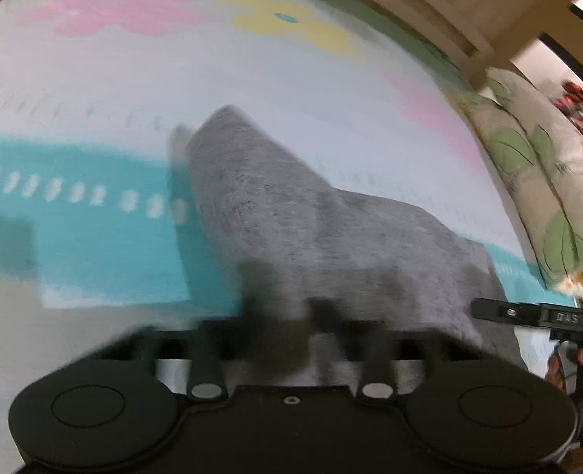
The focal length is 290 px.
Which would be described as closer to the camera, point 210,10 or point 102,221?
point 102,221

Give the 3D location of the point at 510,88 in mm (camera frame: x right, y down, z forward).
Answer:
(607, -426, 557)

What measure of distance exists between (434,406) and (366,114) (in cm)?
32.8

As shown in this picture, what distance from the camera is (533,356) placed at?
0.271 meters

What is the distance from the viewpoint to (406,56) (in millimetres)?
685

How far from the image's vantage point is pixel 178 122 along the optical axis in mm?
182

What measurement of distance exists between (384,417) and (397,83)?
55.9 cm

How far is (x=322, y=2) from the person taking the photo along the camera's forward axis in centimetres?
60.1

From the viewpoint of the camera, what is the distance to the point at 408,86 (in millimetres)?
495

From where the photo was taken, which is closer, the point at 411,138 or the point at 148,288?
the point at 148,288

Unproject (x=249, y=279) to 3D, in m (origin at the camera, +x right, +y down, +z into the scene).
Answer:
(-0.021, 0.021, 0.144)

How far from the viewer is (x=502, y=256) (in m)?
0.342

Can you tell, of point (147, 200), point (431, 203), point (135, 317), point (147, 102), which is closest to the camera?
point (135, 317)

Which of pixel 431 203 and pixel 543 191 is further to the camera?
pixel 543 191

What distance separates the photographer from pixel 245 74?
246 mm

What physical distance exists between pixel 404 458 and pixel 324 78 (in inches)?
14.38

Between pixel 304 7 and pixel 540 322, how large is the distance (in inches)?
26.60

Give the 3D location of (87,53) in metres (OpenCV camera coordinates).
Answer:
(-0.182, -0.167, 0.171)

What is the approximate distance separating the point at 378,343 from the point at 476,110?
2.889ft

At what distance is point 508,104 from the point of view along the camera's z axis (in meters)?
0.581

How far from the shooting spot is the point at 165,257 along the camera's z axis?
0.442 ft

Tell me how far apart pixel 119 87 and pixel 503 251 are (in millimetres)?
505

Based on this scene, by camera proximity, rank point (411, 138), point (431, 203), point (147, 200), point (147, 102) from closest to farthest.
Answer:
1. point (147, 200)
2. point (147, 102)
3. point (431, 203)
4. point (411, 138)
